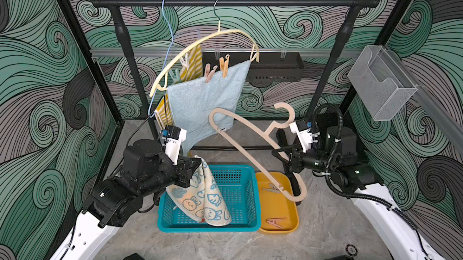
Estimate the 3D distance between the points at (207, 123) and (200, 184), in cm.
25.2
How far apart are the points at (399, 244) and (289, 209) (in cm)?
48.6
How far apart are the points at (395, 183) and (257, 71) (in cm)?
69.1
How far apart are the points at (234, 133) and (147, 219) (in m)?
0.566
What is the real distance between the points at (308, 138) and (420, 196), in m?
0.493
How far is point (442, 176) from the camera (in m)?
0.701
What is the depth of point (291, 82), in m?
1.120
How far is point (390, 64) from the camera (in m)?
0.877
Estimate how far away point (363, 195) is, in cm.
49.2
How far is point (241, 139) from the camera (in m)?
1.153
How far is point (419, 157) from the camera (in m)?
0.781
